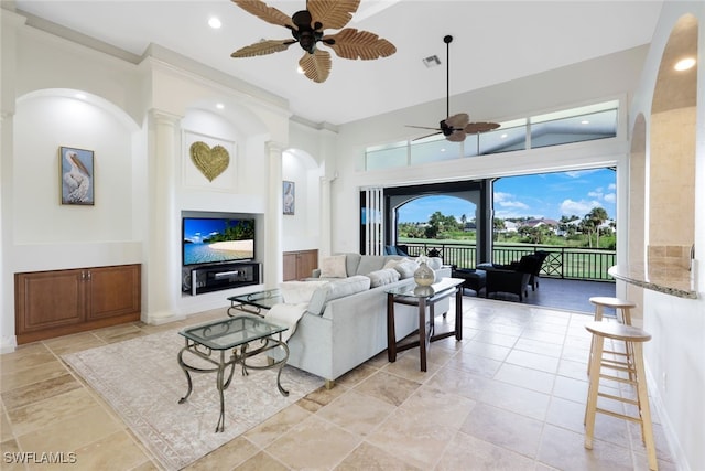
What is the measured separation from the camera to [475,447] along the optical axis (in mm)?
1916

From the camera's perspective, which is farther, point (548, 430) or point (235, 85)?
point (235, 85)

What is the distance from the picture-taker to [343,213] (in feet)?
24.7

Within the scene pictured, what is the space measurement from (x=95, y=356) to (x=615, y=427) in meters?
4.52

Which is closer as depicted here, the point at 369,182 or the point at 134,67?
the point at 134,67

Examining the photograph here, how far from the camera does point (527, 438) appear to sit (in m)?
2.00

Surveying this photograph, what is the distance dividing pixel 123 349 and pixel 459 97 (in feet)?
20.4

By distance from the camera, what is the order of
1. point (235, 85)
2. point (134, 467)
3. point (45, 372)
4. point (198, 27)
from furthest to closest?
1. point (235, 85)
2. point (198, 27)
3. point (45, 372)
4. point (134, 467)

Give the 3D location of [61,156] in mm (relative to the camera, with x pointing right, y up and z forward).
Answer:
(-3621, 986, 3930)

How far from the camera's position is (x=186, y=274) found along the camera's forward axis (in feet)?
16.4

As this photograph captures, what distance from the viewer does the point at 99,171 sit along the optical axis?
167 inches

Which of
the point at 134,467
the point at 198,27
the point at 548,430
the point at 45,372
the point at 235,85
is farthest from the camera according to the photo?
the point at 235,85

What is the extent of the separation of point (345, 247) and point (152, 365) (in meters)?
4.88

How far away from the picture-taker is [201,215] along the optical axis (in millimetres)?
5340

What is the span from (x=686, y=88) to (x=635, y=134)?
5.17 ft

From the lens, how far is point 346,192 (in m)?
7.46

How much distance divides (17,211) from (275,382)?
3.69 meters

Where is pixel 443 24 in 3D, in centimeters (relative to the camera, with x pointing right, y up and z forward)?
(109, 251, 378)

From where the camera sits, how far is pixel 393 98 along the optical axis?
5.96 metres

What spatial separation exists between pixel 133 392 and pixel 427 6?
4.66 metres

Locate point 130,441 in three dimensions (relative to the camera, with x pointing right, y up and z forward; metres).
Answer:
(-1.38, -1.28, 1.96)

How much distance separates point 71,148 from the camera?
4.01 metres

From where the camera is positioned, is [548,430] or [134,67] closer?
[548,430]
